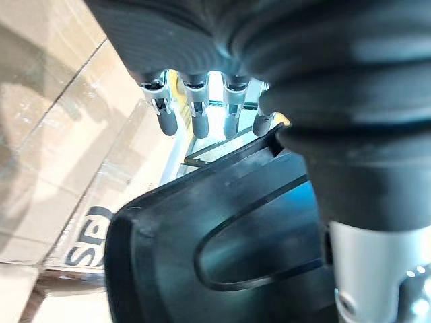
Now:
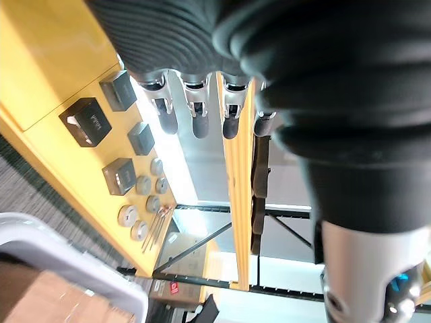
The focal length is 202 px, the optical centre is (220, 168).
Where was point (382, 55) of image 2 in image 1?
on the gripper
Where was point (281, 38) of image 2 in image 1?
on the gripper
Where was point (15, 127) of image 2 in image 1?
out of view
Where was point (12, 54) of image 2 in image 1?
out of view
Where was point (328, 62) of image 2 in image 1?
on the gripper
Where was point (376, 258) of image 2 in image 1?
on the gripper
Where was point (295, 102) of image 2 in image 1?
on the gripper
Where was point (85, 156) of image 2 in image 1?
out of view
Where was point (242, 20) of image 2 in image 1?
on the gripper
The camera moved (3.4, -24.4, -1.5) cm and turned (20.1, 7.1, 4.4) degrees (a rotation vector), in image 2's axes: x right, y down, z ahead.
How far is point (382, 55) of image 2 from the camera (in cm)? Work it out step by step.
In image 1: it moves with the camera, so can't triangulate
Estimated depth ~ 4.0 cm
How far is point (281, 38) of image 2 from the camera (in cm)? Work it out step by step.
In image 1: it moves with the camera, so can't triangulate
Estimated depth ~ 5.0 cm
